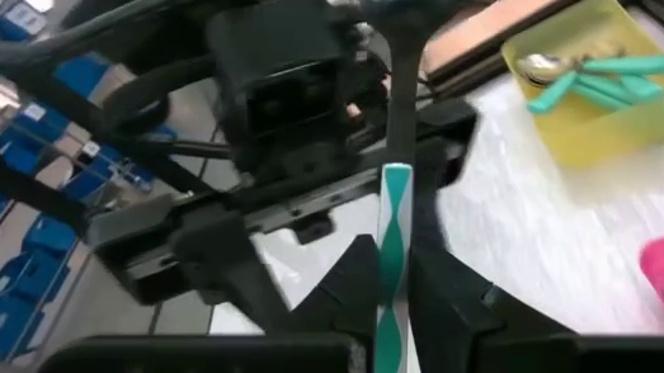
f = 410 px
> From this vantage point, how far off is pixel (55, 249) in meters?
3.28
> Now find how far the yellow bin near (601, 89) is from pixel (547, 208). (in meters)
0.14
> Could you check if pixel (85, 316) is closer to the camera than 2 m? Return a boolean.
False
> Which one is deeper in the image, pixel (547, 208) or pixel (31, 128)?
pixel (31, 128)
